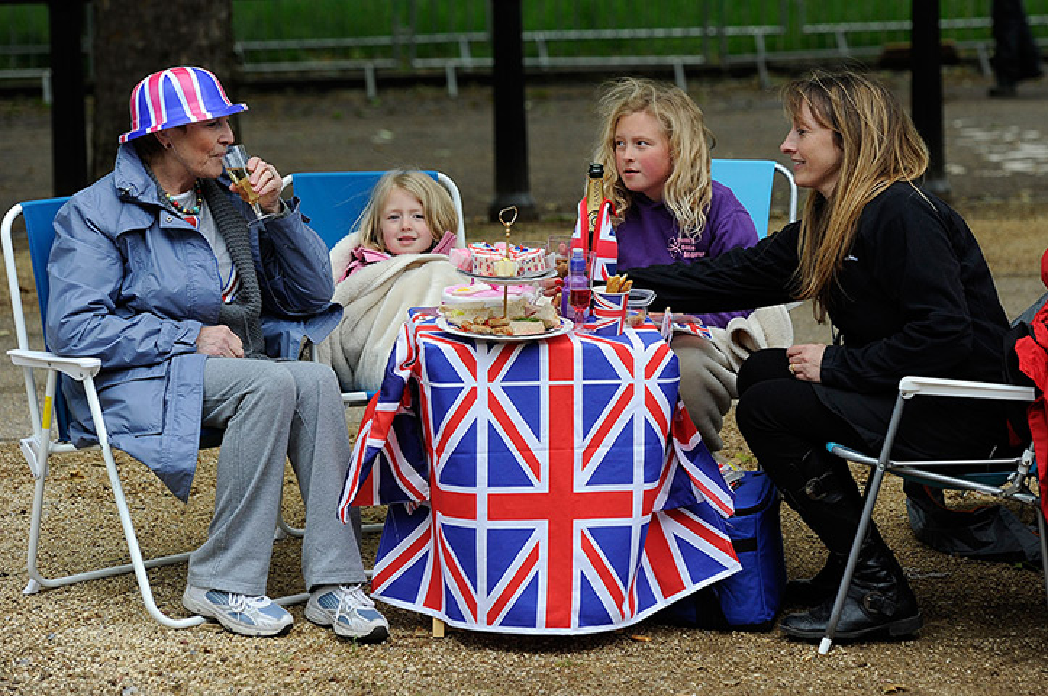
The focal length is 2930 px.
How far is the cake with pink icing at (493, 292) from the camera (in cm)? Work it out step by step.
Opposite edges: (441, 293), (534, 292)
True span ≈ 22.5 cm
Span in the image = √((534 − 441)² + (293 − 292)²) = 93 px
Distance = focal length × true span ÷ span in the image = 2930 × 22.5 ÷ 93 = 708.9 cm
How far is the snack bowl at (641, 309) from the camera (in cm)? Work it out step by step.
Opposite edges: (647, 289), (631, 326)
True span ≈ 10.0 cm
Span in the image = √((647 − 631)² + (326 − 289)²) = 40 px
Distance = focal length × true span ÷ span in the image = 2930 × 10.0 ÷ 40 = 732.5 cm
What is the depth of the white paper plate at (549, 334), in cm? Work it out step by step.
Opposite edges: (437, 327), (572, 330)
True span ≈ 31.1 cm
Span in the image = √((572 − 437)² + (330 − 327)²) = 135 px
Distance = focal length × true span ÷ span in the image = 2930 × 31.1 ÷ 135 = 675.0 cm
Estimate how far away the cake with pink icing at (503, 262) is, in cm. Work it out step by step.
Opposite edges: (470, 260), (548, 260)
True span ≈ 18.4 cm
Span in the image = 548 − 470 = 78 px
Distance = focal length × true span ÷ span in the image = 2930 × 18.4 ÷ 78 = 691.2 cm
